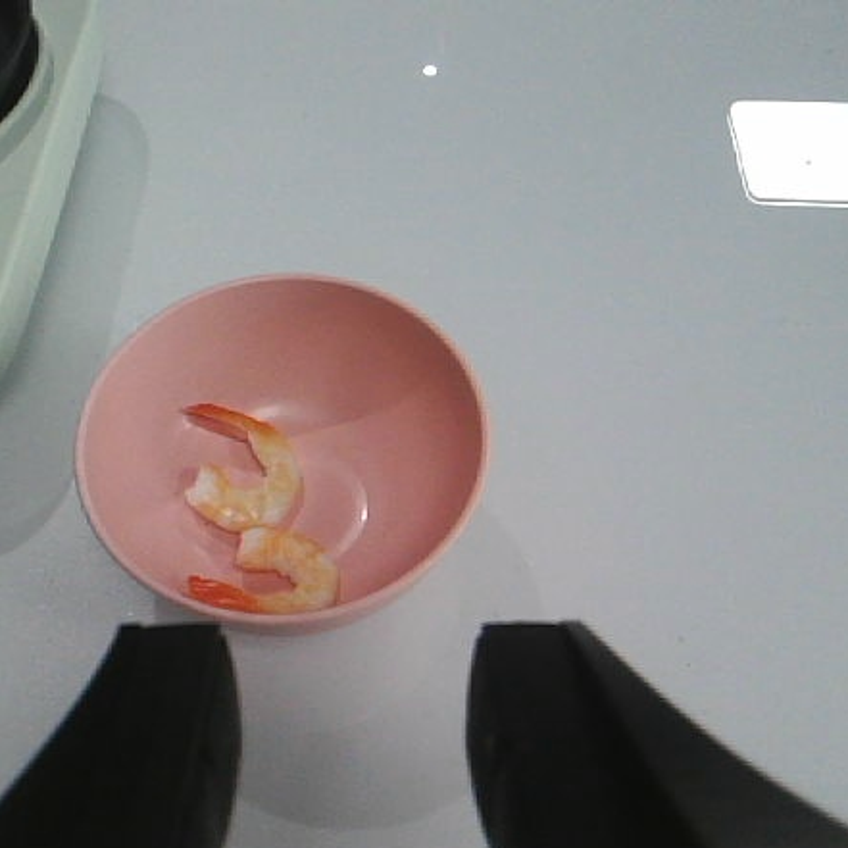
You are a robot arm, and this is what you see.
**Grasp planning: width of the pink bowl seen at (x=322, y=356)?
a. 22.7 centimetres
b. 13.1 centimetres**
b

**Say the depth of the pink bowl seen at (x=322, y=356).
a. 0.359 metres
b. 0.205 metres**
a

